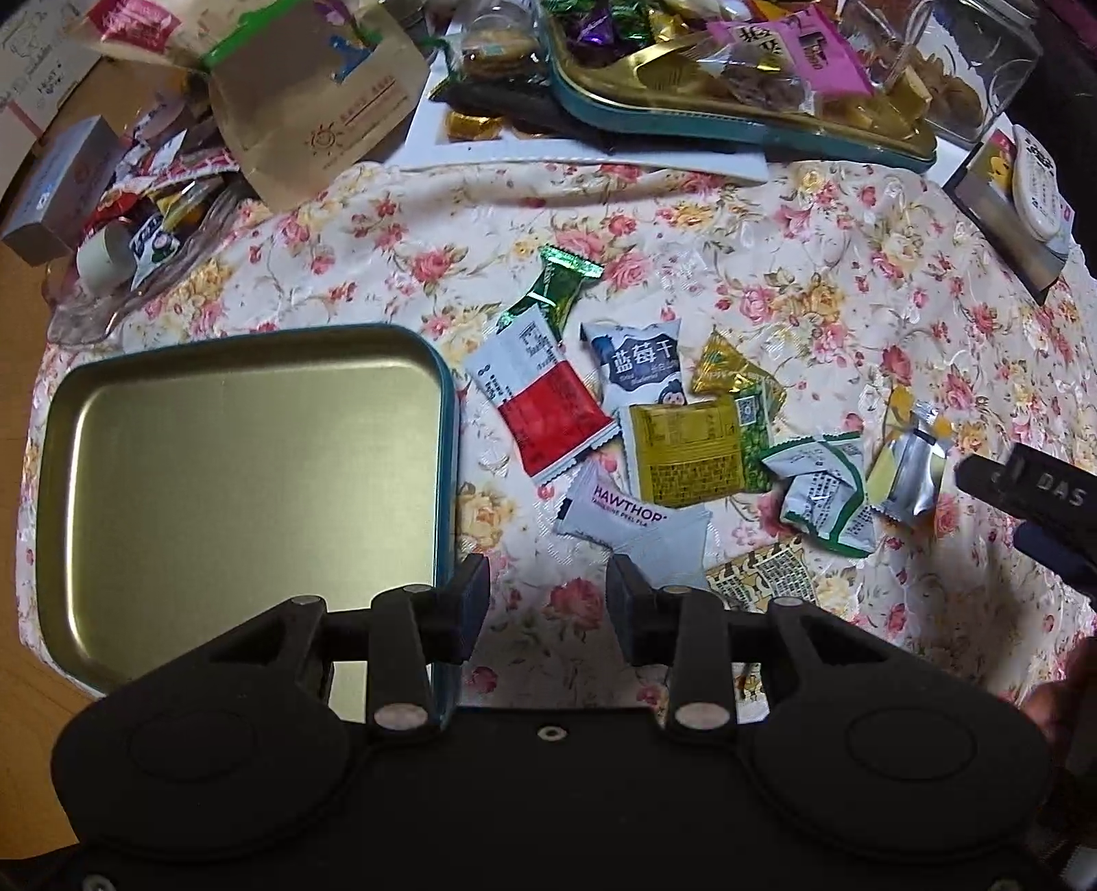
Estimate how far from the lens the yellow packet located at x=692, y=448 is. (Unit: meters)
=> 0.221 meters
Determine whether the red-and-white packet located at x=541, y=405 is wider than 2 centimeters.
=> Yep
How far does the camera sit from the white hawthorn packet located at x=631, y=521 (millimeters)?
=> 216 millimeters
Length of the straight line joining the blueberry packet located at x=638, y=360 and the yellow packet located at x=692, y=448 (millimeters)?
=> 47 millimeters
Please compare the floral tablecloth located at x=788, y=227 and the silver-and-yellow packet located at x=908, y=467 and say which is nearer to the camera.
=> The silver-and-yellow packet
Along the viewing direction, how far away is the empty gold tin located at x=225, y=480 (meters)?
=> 0.241 meters
